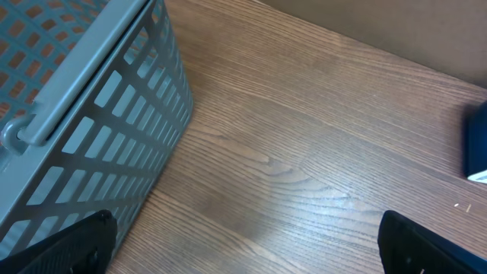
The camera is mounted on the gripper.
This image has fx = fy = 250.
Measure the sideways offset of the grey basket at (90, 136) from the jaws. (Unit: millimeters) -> left by 103
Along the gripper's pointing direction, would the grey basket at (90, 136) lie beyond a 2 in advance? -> Yes.
